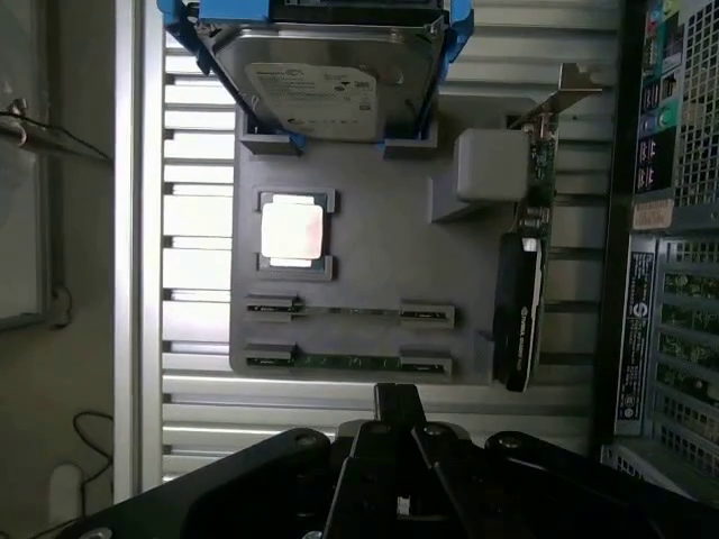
CPU pixel:
x=293, y=230
ram pixel:
x=347, y=362
hard drive position in the image:
x=325, y=80
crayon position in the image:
not in this picture
